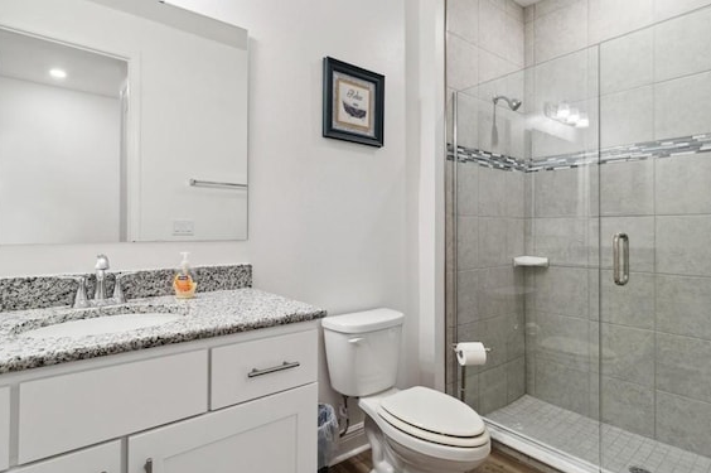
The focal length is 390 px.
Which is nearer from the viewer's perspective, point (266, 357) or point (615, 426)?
point (266, 357)

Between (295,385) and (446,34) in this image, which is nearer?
(295,385)

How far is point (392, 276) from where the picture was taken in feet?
7.02

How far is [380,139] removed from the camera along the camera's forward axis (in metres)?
2.01

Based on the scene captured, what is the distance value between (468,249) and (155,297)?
1.63m

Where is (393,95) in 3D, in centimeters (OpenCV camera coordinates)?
(20, -76, 211)

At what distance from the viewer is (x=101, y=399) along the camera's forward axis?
812 millimetres

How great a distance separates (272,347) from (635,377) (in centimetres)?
207

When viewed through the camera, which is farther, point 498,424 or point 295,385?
point 498,424

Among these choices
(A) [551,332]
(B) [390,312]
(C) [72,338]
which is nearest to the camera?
(C) [72,338]

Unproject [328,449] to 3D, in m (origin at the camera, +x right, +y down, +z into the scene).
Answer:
(-0.11, 0.83, 1.56)

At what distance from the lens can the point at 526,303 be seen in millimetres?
2370

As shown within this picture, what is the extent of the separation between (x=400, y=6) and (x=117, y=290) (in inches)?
77.0

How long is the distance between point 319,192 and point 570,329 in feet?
5.28

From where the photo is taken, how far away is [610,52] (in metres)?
2.26

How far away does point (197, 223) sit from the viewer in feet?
4.80

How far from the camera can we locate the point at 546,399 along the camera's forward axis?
2.36m

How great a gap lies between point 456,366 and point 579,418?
670 millimetres

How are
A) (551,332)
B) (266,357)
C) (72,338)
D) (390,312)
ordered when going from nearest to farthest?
(72,338)
(266,357)
(390,312)
(551,332)

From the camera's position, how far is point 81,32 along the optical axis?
48.2 inches

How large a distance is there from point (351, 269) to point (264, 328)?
914mm

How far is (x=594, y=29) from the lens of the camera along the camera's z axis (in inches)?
97.4

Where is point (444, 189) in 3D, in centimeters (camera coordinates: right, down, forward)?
(49, -26, 220)
